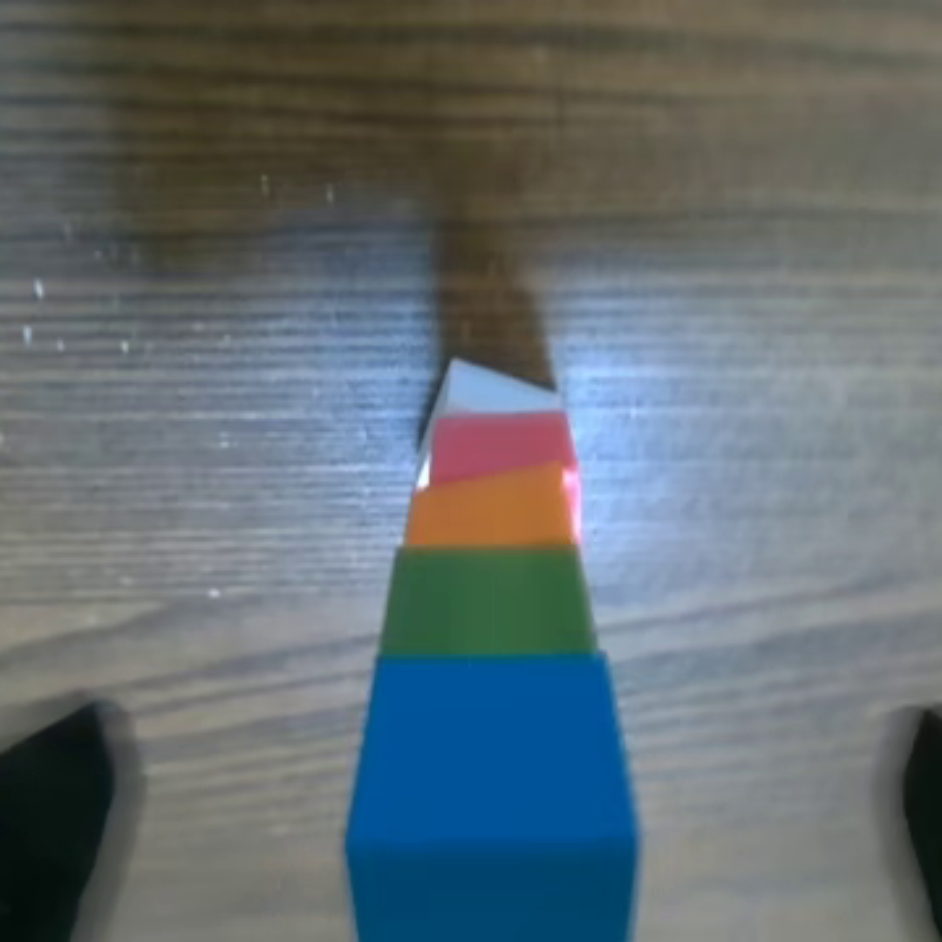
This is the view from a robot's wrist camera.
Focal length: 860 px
(1) whats the distance to the blue cube from the gripper fingers
Solution: 0.7 inches
